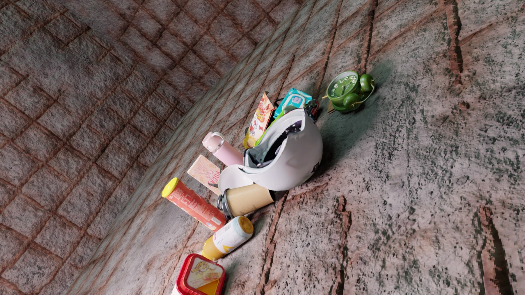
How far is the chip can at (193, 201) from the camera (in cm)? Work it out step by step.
Edges: (166, 185), (222, 226)
True span across the view ≈ 22.1 cm
Span in pixels = √((222 - 166)² + (226 - 185)²) = 69 px
Focal length ≈ 380 px
Depth = focal length × true span / span in pixels = 380 × 22.1 / 69 = 121.7 cm
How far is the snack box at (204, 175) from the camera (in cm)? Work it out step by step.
Edges: (188, 169), (220, 193)
True span across the view ≈ 14.7 cm
Span in pixels = √((220 - 188)² + (193 - 169)²) = 40 px
Depth = focal length × true span / span in pixels = 380 × 14.7 / 40 = 139.7 cm
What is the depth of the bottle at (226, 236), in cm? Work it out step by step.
Edges: (204, 256), (250, 221)
True span across the view ≈ 16.2 cm
Span in pixels = √((250 - 204)² + (256 - 221)²) = 58 px
Depth = focal length × true span / span in pixels = 380 × 16.2 / 58 = 106.1 cm
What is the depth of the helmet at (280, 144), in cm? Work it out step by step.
Edges: (253, 181), (314, 120)
True span across the view ≈ 22.8 cm
Span in pixels = √((314 - 253)² + (181 - 120)²) = 86 px
Depth = focal length × true span / span in pixels = 380 × 22.8 / 86 = 100.7 cm
